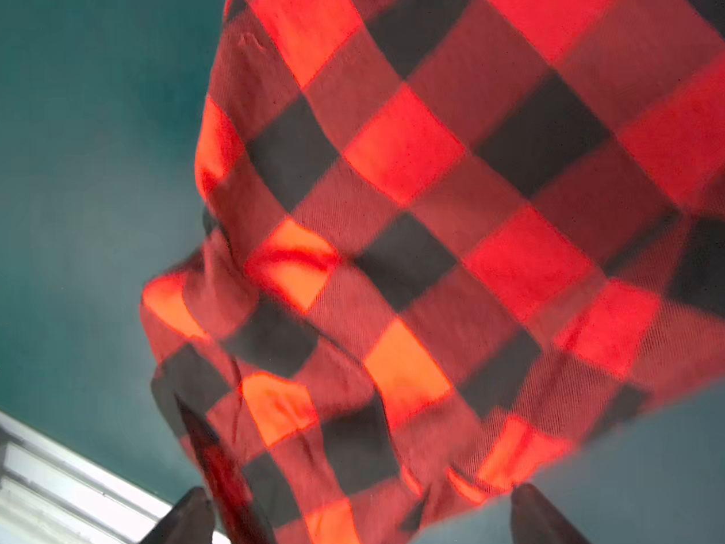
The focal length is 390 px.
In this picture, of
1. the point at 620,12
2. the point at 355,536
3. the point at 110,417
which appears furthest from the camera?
the point at 110,417

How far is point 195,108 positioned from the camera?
8.82 inches

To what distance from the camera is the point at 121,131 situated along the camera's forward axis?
23.4 cm

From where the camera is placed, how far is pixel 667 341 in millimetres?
173

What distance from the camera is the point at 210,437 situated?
223mm

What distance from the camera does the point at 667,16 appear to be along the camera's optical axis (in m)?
0.16

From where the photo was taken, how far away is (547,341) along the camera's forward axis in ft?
0.60

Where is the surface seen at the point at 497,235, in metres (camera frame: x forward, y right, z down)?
(0.181, 0.062, -0.015)

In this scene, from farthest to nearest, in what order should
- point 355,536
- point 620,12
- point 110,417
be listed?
point 110,417
point 355,536
point 620,12

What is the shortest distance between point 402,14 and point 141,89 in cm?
15.7

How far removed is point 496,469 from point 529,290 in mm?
83

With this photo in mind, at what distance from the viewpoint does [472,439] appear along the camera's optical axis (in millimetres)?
187

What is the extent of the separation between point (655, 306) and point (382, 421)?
13.3 centimetres

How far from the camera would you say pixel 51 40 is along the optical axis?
23.3cm

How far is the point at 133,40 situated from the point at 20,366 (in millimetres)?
229

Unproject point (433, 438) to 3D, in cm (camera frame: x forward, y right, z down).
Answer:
(18.9, 3.5, 7.8)

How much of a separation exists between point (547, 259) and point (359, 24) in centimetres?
13.1

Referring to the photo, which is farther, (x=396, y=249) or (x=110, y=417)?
(x=110, y=417)

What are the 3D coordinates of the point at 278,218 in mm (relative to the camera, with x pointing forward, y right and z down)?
(196, -43, -25)

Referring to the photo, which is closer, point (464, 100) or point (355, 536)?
point (464, 100)

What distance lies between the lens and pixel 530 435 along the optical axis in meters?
0.18

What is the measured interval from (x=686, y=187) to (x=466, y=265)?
0.308 ft

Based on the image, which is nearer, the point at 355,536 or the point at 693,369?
the point at 693,369
